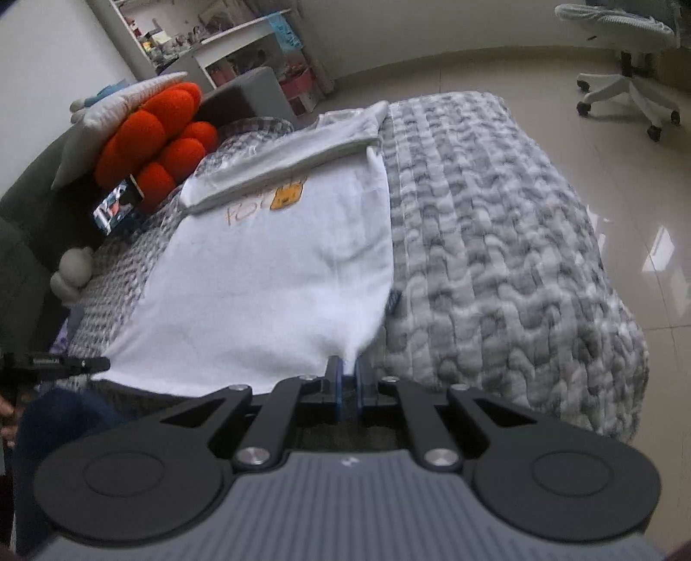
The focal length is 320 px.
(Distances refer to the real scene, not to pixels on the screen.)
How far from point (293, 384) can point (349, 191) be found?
0.287m

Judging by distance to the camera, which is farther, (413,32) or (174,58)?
(413,32)

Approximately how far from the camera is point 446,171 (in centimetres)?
30.8

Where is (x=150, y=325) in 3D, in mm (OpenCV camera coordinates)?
(-226, 46, 316)

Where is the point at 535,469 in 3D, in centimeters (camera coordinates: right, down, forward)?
(3.4, 3.4, 4.4)

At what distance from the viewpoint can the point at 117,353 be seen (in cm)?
30.0

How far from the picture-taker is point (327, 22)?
1586mm

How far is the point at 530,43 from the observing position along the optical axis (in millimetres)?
1330

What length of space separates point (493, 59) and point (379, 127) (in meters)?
1.859

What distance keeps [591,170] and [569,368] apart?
95.4 centimetres

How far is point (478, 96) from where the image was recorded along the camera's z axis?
0.412 metres

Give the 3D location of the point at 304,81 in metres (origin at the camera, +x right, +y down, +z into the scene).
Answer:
(-0.278, -1.338, 1.785)

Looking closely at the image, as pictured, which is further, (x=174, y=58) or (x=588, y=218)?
(x=174, y=58)

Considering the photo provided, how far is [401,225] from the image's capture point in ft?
0.932

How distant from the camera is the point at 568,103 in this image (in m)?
0.991

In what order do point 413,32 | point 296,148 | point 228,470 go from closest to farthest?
point 228,470 → point 296,148 → point 413,32

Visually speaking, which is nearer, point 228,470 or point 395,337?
point 228,470

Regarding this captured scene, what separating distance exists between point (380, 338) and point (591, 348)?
149 mm

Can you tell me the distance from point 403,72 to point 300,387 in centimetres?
227.0

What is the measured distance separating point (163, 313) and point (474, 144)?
406 mm

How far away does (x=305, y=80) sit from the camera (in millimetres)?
1783

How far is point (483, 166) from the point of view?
0.292 m

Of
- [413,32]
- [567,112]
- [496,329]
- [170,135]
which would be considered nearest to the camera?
[496,329]
